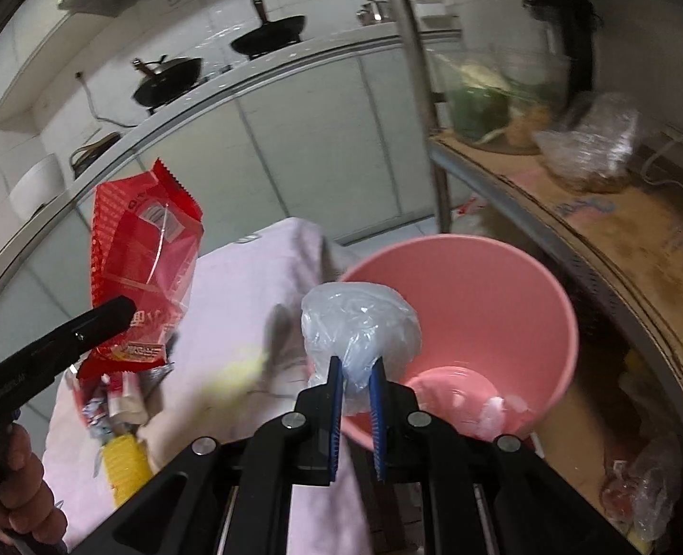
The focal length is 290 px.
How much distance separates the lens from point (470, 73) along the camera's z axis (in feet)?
1.087

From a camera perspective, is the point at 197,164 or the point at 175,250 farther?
the point at 197,164

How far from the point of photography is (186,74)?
81.9 centimetres

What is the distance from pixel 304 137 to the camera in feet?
2.871

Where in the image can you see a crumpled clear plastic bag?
(360, 327)

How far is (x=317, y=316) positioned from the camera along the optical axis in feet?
0.416

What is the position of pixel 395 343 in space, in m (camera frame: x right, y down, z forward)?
(0.022, 0.027, 0.115)

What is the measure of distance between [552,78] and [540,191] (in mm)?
189

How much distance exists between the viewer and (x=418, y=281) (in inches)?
12.66

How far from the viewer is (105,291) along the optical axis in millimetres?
123

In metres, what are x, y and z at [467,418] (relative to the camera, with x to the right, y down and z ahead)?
(0.177, 0.198, 0.352)

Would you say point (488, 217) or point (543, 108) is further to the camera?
point (488, 217)

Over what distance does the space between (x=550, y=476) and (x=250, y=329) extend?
0.288 meters

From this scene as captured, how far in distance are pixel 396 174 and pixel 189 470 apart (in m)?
1.074

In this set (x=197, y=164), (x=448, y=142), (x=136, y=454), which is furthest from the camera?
(x=197, y=164)

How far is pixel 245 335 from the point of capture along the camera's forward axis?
29.0cm

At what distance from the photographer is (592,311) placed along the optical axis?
0.442 m

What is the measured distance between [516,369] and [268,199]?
0.919 m
